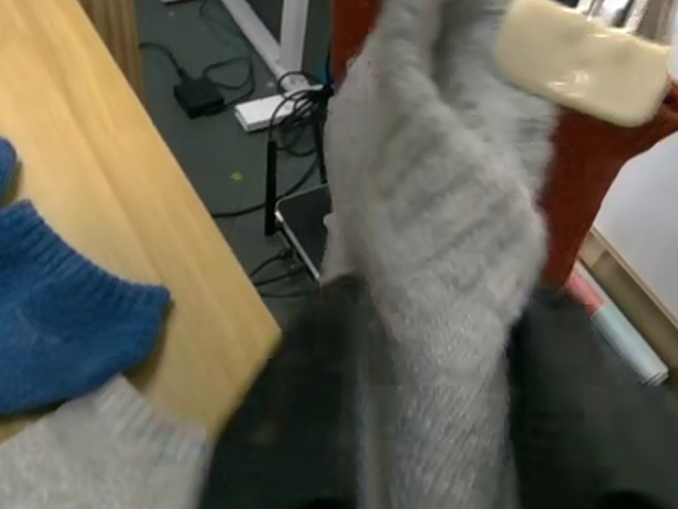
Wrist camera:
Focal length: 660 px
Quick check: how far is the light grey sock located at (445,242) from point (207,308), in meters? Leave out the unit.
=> 0.21
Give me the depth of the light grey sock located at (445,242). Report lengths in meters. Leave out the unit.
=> 0.08
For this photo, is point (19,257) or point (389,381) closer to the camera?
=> point (389,381)
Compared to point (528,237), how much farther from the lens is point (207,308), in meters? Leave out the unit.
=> 0.20
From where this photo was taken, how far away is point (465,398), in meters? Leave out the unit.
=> 0.07
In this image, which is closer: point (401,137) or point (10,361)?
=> point (401,137)
